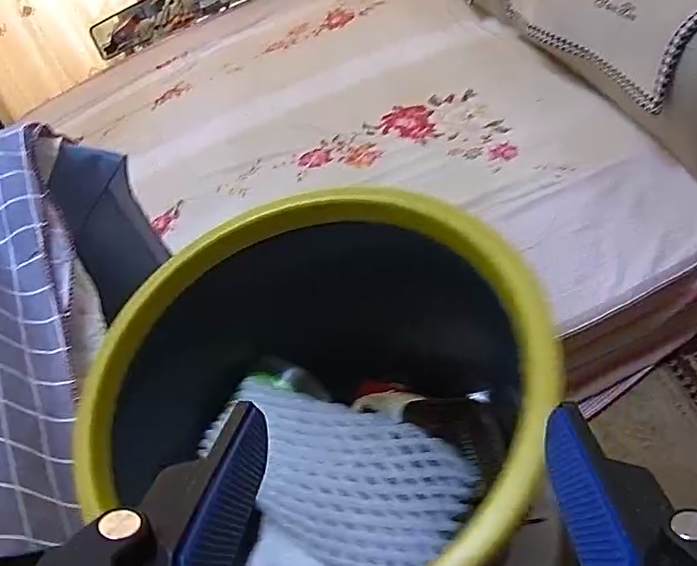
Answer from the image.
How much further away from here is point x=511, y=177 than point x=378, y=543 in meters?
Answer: 0.680
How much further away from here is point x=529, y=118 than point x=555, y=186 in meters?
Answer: 0.140
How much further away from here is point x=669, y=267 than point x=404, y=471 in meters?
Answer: 0.438
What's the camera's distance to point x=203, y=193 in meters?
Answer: 1.219
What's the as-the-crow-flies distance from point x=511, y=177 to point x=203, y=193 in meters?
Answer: 0.659
